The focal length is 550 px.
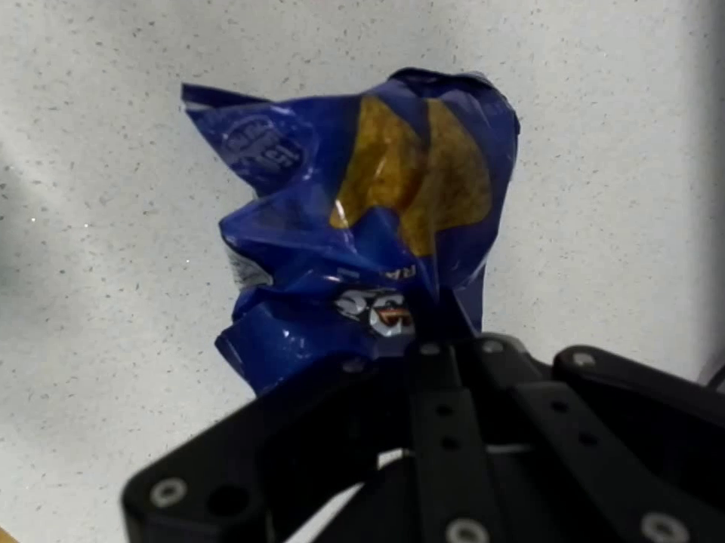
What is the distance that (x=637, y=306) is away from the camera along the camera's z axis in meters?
0.479

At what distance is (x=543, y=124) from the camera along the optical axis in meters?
0.361

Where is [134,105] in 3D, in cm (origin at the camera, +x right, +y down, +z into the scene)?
(-10.9, -8.0, 25.9)

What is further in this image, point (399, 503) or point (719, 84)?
point (719, 84)

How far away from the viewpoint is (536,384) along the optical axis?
10.9 centimetres

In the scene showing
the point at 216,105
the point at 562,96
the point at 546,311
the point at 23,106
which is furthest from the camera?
the point at 546,311

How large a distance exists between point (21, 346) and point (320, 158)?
23.4cm

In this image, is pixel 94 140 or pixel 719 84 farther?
pixel 719 84

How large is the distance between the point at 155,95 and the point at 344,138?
6.76 inches

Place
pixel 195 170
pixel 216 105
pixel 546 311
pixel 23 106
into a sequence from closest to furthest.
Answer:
pixel 216 105 < pixel 23 106 < pixel 195 170 < pixel 546 311

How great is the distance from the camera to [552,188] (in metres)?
0.387

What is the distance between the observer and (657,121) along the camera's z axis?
0.400 meters

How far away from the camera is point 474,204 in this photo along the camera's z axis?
0.483 feet

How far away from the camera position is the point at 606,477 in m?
0.083

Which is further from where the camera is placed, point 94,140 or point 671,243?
point 671,243

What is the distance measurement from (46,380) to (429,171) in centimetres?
26.0

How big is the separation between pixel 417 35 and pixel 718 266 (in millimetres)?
362

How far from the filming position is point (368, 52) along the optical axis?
0.297m

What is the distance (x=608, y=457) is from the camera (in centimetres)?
8.9

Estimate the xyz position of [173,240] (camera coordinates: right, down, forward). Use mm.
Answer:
(-102, -17, 292)

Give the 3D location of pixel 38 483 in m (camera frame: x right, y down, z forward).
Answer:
(-0.189, 0.124, 0.312)

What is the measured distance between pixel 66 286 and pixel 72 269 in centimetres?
1.0

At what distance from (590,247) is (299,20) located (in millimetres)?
274
